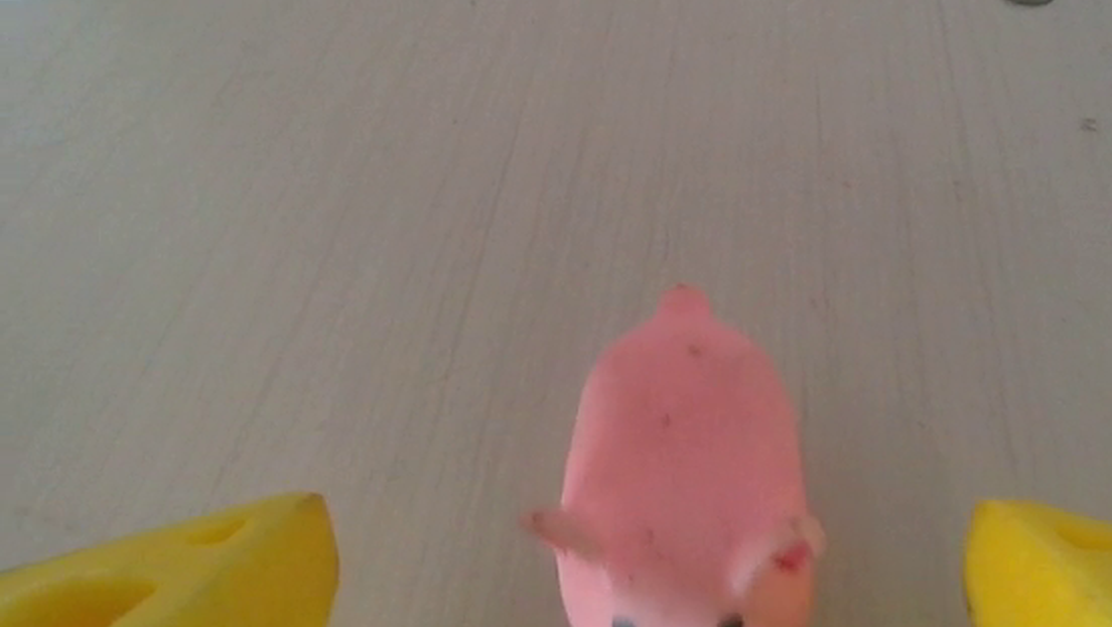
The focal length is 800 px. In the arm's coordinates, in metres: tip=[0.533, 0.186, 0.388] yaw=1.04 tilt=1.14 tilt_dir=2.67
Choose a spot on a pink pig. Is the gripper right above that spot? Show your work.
Pink pig: pixel (681, 533)
Where the gripper would land: (649, 538)
Gap right in the image ≈ 0.004 m
Gap up in the image ≈ -0.002 m
Image right, in the arm's axes = (cos(yaw), sin(yaw)) = (cos(1.04), sin(1.04)) = (0.506, 0.862)
Image up, in the arm's axes = (-sin(yaw), cos(yaw)) = (-0.862, 0.506)
Move = gap right × image right + gap up × image up = 0.004 × (0.506, 0.862) + (-0.002) × (-0.862, 0.506) = (0.004, 0.002) m
New position = tip + move = (0.533, 0.186) + (0.004, 0.002) = (0.537, 0.188) m
Distance to move = √(0.004² + 0.002²) = 0.004 m
Lined up (within 0.02 m)? 0.004 < 0.02, so yes
